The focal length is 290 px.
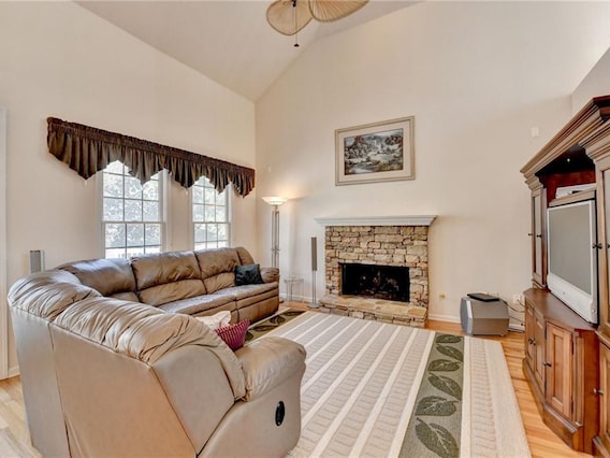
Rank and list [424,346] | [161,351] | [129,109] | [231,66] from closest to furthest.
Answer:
[161,351] → [424,346] → [129,109] → [231,66]

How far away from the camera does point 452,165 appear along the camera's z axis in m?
4.09

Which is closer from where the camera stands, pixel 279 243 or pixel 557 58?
pixel 557 58

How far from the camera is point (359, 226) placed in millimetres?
4670

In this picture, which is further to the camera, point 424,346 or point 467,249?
point 467,249

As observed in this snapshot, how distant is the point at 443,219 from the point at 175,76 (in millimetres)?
4457

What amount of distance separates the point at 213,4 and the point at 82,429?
4.60 metres

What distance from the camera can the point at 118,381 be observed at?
1108mm

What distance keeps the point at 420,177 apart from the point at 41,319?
432 cm

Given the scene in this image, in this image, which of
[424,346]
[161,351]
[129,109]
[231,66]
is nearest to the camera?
[161,351]

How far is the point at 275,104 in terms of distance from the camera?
5.64 metres

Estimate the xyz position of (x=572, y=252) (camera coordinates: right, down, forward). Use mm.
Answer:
(1884, 161, 1996)

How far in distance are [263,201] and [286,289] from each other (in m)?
1.78

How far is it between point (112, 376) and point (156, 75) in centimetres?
428

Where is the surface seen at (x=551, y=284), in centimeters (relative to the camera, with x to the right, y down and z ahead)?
(210, 47, 243)

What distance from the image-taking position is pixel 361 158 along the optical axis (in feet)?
15.7

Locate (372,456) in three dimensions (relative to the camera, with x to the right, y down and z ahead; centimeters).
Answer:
(39, 131, 167)

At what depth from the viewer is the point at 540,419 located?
1.94m

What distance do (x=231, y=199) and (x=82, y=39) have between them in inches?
112

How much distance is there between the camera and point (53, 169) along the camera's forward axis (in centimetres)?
319

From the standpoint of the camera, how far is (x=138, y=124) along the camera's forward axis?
156 inches

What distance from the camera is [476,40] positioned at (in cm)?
391

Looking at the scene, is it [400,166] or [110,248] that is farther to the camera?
[400,166]
